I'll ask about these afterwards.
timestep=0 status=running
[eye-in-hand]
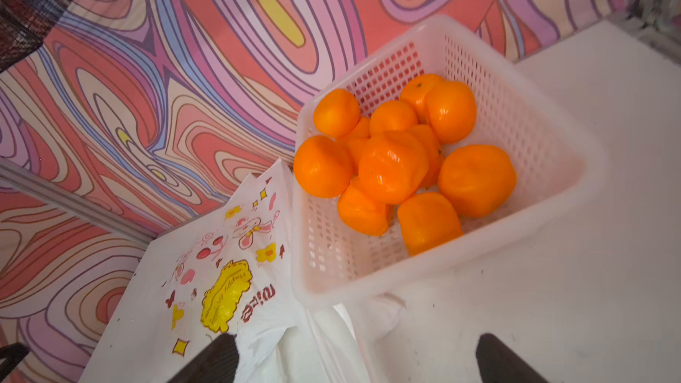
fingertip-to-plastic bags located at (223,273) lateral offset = Left: 21.0 centimetres.
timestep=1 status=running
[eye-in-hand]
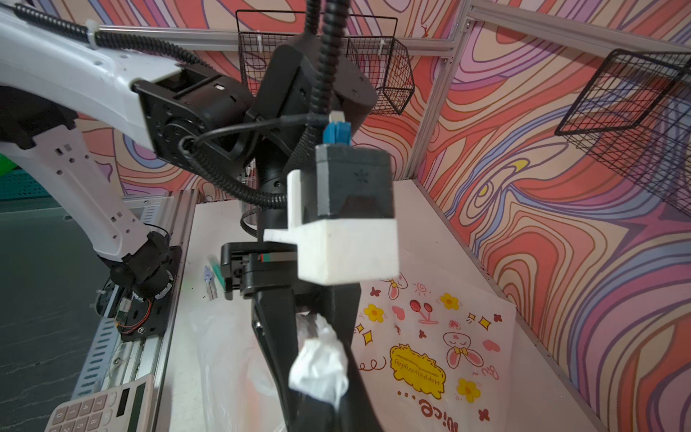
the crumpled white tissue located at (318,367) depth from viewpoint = 7.7 centimetres.
